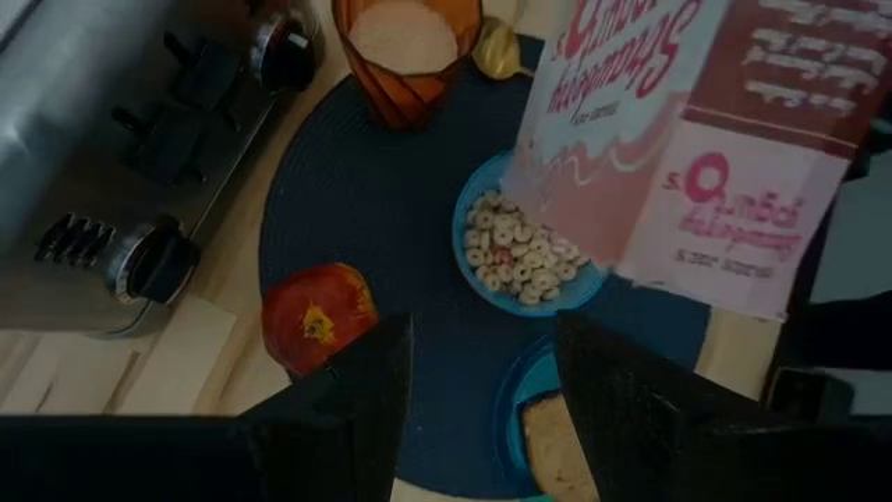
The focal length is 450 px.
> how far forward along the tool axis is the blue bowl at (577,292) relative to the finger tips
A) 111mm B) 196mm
B)
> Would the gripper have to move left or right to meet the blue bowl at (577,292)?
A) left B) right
B)
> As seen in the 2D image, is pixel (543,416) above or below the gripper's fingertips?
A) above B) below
B)
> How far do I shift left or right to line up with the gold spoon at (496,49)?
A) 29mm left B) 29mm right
B)
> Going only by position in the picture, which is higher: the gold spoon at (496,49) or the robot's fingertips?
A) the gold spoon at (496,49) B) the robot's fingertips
A)
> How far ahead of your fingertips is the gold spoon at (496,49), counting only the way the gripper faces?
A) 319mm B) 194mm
A)
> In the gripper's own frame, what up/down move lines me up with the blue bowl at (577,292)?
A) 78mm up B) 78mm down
B)
